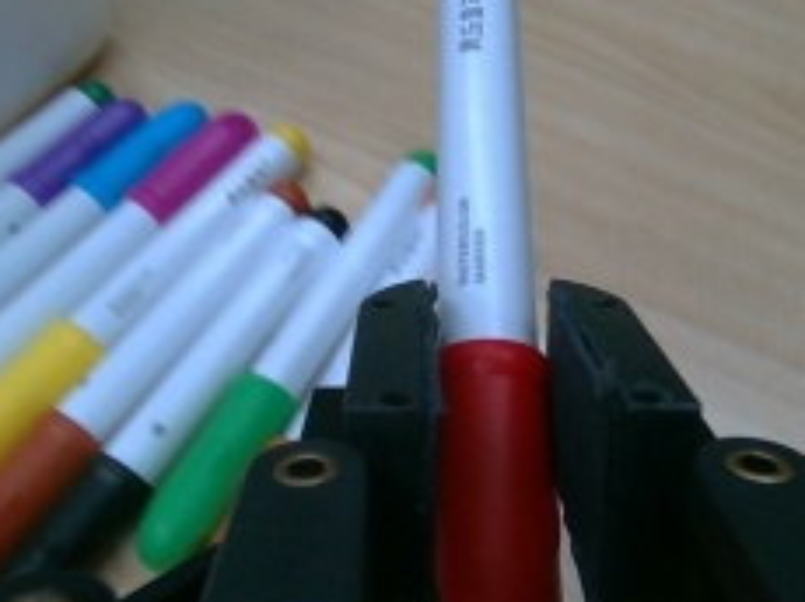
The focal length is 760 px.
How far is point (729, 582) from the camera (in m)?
0.062
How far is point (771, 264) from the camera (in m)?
0.219
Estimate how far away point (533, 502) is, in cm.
8.9
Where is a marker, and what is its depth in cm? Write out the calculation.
Position in the image: (250, 418)
Edge pixels: (266, 344), (312, 376)
Size in the image = sqrt((312 - 266)**2 + (376 - 344)**2) = 56 px
Physical size ~ 1.4 cm
Distance = focal length * physical size / size in the image = 760 * 1.4 / 56 = 19.0 cm
